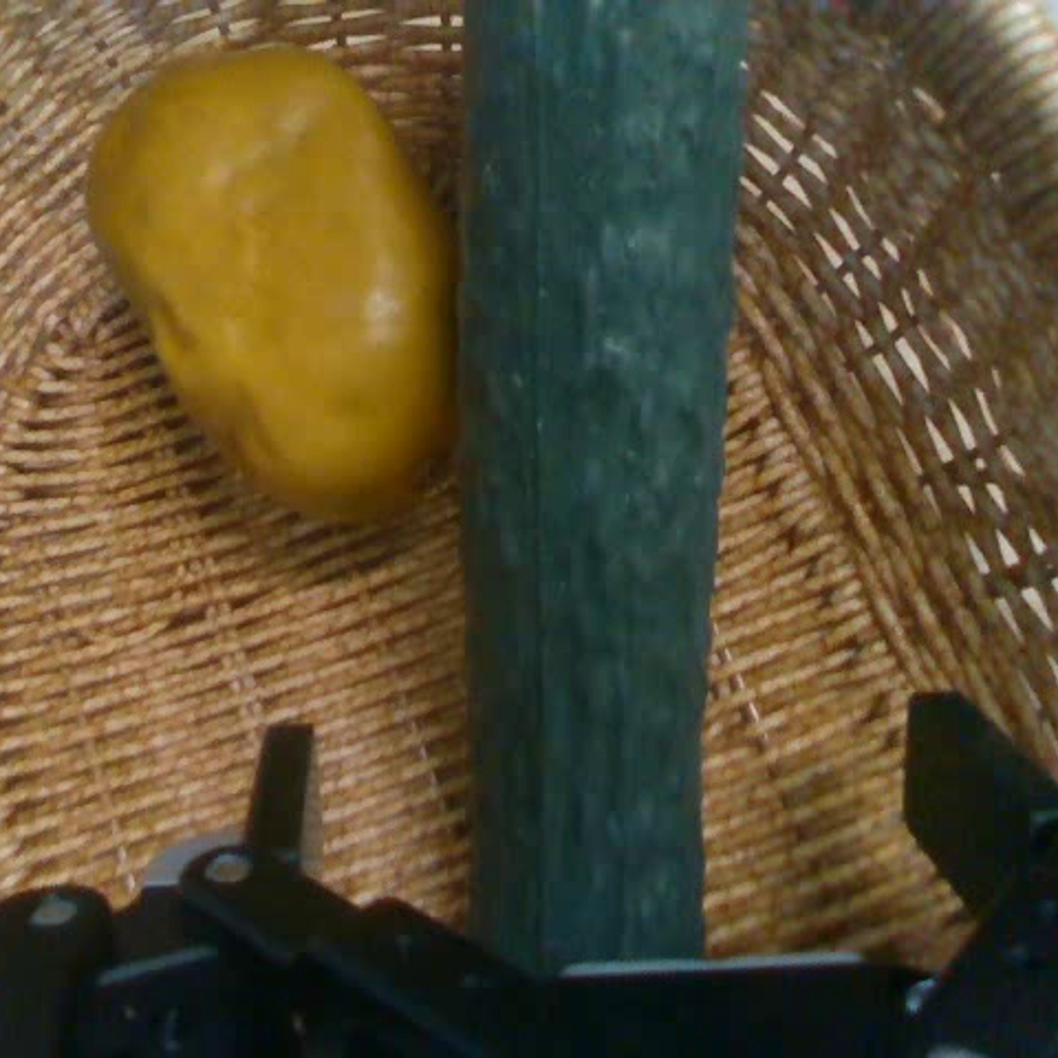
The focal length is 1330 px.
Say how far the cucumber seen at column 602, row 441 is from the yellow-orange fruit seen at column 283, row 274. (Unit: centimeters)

approx. 6.3 centimeters

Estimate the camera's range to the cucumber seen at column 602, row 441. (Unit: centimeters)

approx. 18.1 centimeters

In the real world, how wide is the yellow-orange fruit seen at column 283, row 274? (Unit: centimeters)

approx. 5.2 centimeters

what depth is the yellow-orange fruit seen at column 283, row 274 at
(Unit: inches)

approx. 8.4 inches

